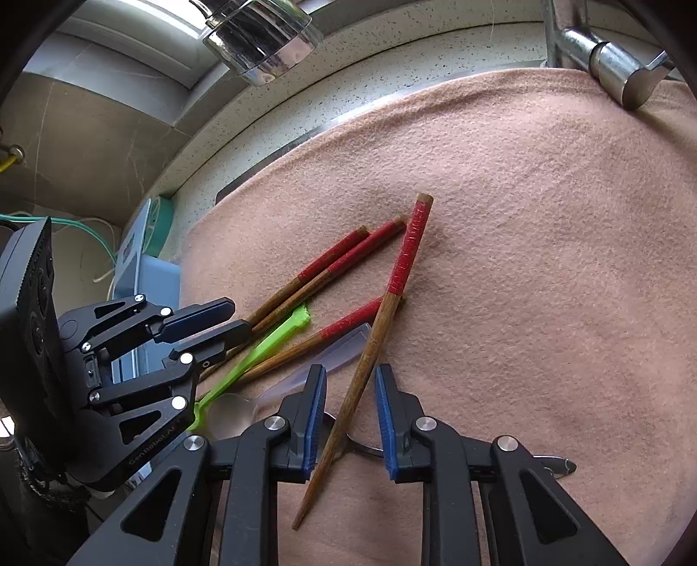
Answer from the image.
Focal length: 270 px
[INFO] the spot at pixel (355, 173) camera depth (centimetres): 14.4
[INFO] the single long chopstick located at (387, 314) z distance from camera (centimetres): 11.4
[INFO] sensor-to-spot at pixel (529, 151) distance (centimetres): 9.3
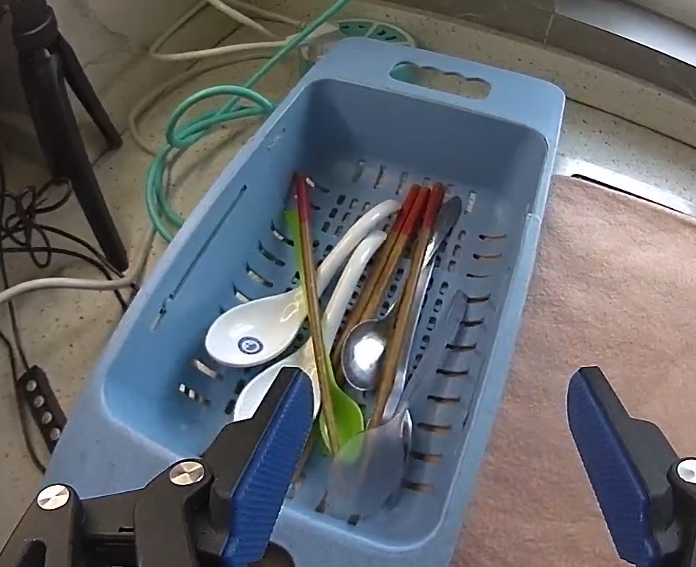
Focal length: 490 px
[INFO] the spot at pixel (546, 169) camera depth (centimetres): 26.5
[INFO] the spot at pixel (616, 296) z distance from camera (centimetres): 27.3
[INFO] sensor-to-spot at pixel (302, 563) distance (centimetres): 16.7
